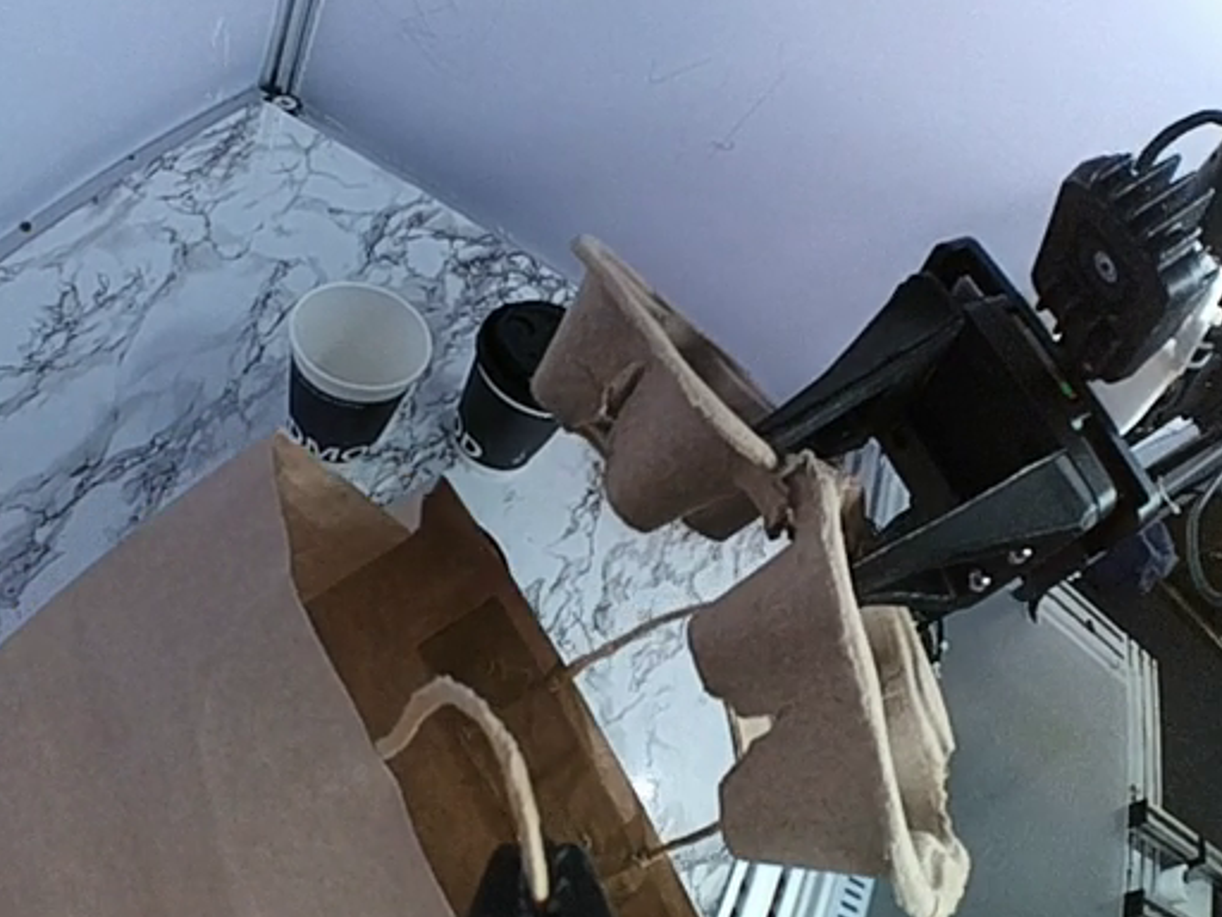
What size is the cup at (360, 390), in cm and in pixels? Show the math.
Actual size: about 11.2 cm
Opposite edges: (360, 285), (360, 454)
Apparent size = 454 - 285 = 169 px
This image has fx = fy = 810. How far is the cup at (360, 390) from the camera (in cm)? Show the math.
Depth = focal length * actual size / apparent size = 810 * 11.2 / 169 = 53.7 cm
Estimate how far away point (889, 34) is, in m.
0.546
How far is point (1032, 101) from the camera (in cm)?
52.3
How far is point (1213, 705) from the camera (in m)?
2.208
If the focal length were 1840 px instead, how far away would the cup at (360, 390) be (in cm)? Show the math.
Depth = focal length * actual size / apparent size = 1840 * 11.2 / 169 = 121.9 cm
